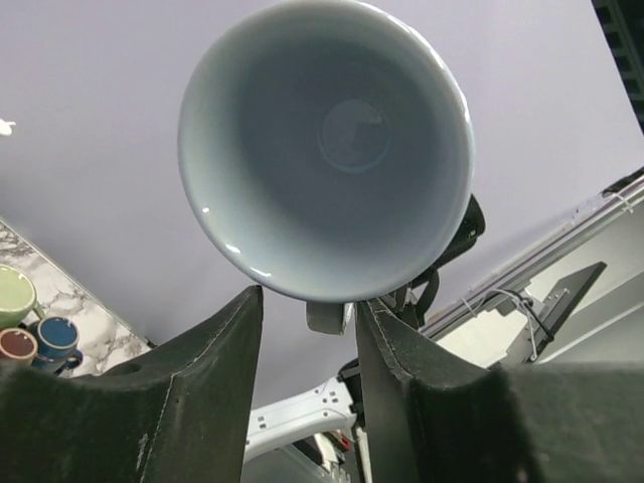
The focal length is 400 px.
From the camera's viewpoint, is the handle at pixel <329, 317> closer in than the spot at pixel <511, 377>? No
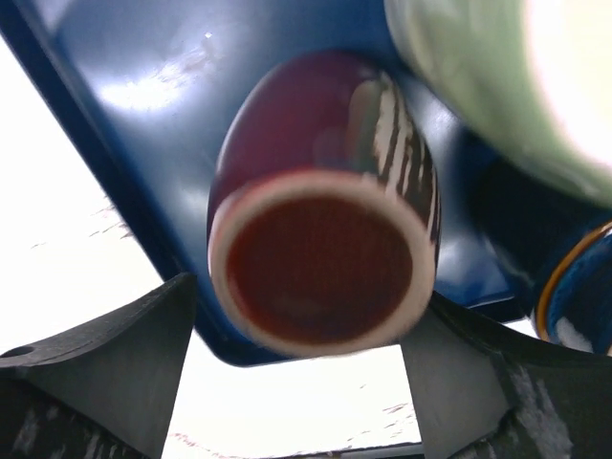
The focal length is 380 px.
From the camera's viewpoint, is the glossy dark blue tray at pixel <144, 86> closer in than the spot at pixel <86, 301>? Yes
